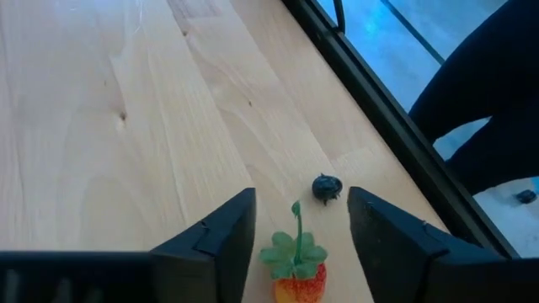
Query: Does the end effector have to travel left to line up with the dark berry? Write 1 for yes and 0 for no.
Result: 0
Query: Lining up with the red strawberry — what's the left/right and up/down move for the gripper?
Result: 1 millimetre left / 23 millimetres down.
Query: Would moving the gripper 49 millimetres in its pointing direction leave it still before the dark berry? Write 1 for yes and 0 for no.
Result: 0
